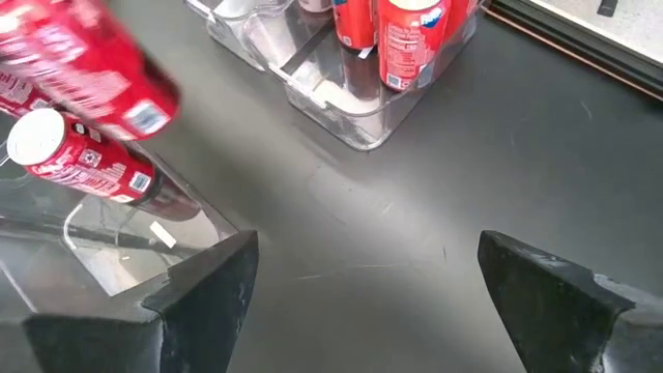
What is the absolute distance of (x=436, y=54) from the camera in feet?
1.102

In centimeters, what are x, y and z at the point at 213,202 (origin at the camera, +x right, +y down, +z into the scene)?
(-14.6, 1.5, 39.6)

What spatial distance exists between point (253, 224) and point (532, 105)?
13.51 inches

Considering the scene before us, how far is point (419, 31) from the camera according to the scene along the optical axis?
0.981 ft

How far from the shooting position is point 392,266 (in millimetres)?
348

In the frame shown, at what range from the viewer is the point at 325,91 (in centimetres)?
41.7

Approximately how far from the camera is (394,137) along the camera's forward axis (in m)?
0.389

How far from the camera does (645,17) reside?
0.386 meters

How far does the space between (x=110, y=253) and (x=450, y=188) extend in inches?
15.66

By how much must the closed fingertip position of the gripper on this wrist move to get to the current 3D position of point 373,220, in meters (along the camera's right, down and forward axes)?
(0.028, 0.014, 0.255)

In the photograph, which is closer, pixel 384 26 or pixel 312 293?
pixel 384 26

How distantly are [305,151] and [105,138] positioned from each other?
0.203m

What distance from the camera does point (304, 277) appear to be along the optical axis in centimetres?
35.7

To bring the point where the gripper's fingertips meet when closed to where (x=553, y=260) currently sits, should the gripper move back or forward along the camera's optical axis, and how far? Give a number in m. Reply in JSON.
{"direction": "back", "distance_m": 0.026}

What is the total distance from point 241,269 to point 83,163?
0.309m

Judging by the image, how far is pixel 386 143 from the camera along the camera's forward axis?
1.273 feet

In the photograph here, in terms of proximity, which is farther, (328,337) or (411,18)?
(328,337)

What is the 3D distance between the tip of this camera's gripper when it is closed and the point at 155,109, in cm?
22.1

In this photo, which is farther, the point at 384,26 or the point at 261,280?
the point at 261,280

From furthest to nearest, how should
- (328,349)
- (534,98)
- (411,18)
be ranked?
1. (534,98)
2. (328,349)
3. (411,18)

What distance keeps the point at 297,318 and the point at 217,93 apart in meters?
0.299

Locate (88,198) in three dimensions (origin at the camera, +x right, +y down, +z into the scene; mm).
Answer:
(-312, 11, 417)

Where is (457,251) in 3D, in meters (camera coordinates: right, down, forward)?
(0.122, 0.063, 0.343)

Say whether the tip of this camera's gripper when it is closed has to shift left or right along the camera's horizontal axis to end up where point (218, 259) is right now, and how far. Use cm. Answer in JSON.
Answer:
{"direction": "left", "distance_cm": 3.9}

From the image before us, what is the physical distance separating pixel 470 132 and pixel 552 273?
1.083 ft

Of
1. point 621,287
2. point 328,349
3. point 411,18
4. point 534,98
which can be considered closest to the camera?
point 621,287

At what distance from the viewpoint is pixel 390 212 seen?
0.364 m
